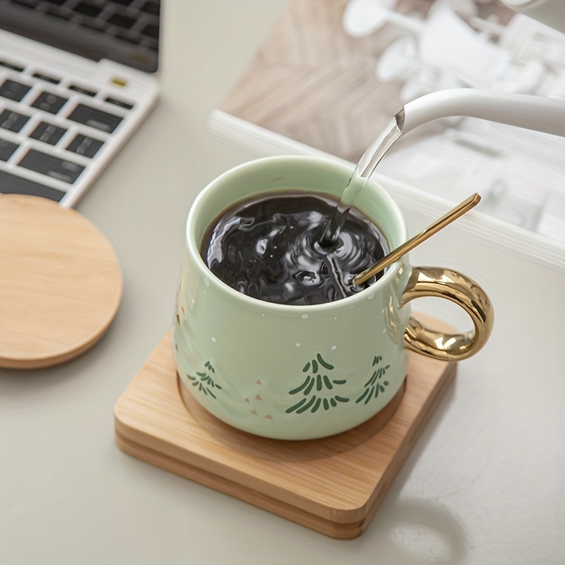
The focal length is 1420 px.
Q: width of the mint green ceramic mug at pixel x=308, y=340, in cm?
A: I'd say 12.0 centimetres.
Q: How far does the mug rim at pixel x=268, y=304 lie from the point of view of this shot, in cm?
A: That's 50.7 centimetres.
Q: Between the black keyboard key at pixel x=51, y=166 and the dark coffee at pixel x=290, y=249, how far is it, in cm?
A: Roughly 17.8 centimetres.
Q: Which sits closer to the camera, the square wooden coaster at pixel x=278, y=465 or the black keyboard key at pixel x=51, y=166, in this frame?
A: the square wooden coaster
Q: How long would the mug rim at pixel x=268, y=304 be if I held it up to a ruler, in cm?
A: About 8.1 centimetres, I think.
